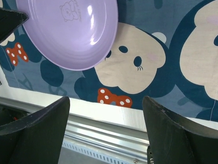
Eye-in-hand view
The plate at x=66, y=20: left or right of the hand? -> left
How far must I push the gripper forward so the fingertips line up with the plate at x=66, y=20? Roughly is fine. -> 7 in
